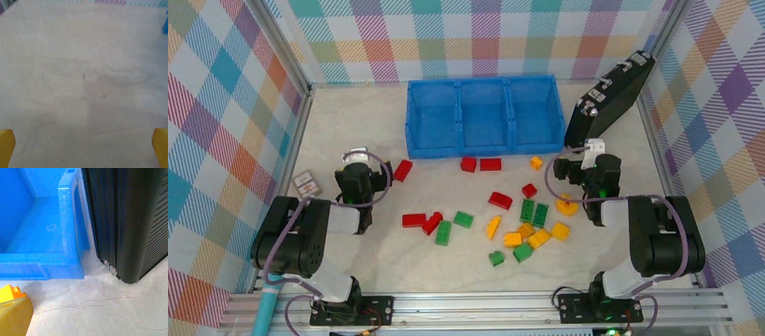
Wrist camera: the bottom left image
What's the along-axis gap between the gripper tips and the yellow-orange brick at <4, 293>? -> 4.4 cm.
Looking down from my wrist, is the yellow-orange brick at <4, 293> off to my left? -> Yes.
